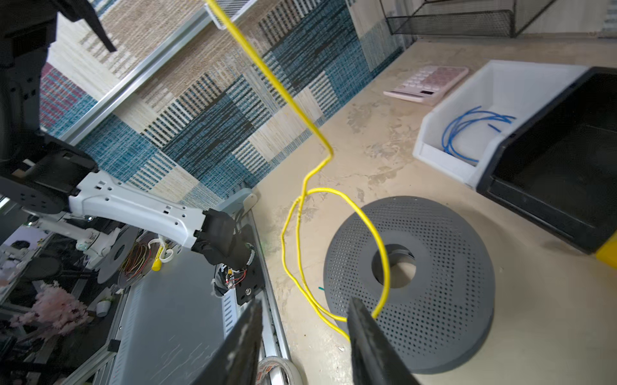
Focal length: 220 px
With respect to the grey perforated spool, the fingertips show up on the left side of the frame.
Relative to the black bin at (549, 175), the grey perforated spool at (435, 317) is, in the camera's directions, 19.6 cm left, 14.2 cm down and 6.9 cm back.
